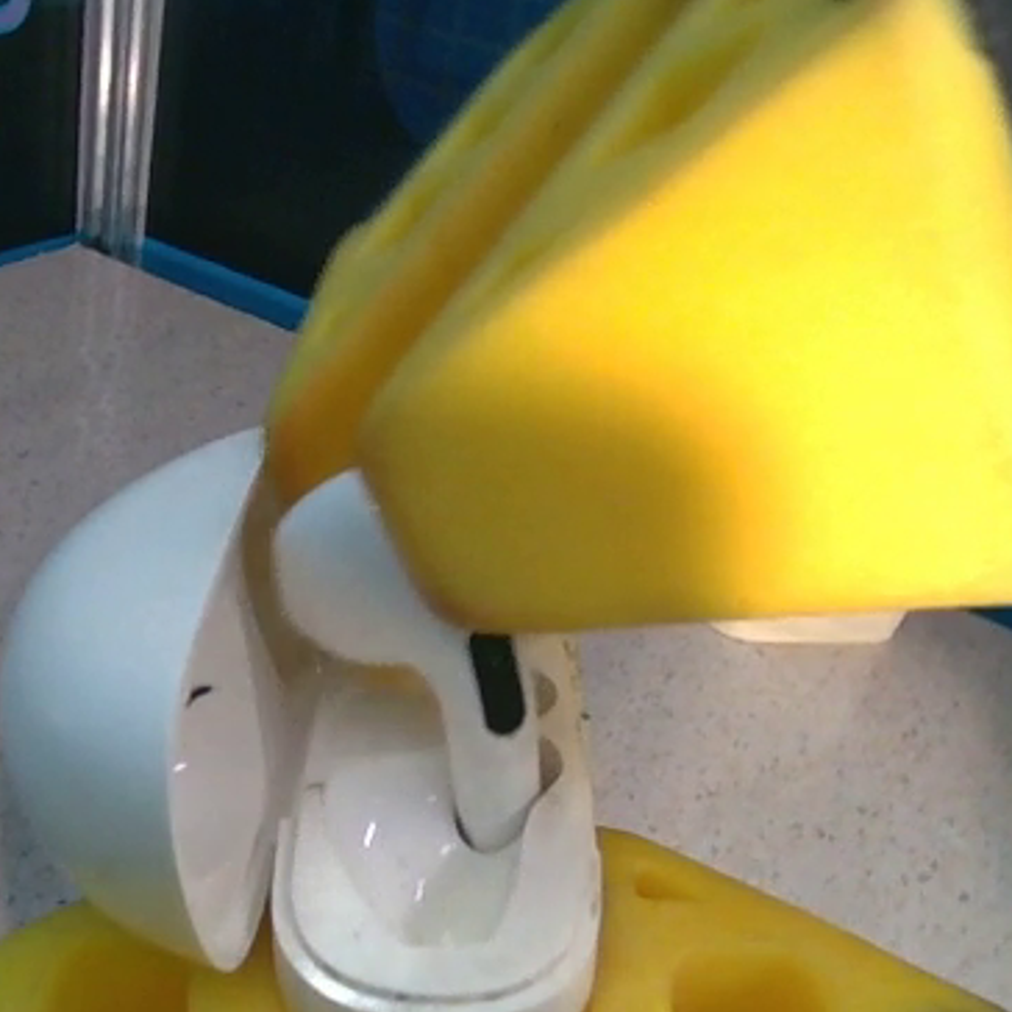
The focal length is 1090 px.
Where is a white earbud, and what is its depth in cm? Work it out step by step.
Location: (348, 590)
Edge pixels: (300, 505), (535, 798)
Apparent span = sqrt((535 - 300)**2 + (798 - 505)**2) = 376 px
True span ~ 2.3 cm
Depth = focal length * true span / apparent span = 1090 * 2.3 / 376 = 6.7 cm
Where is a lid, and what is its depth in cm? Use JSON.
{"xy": [151, 735], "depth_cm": 5.6}
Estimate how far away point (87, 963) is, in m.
0.066
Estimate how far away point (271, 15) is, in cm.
73.8
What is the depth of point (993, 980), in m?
0.382
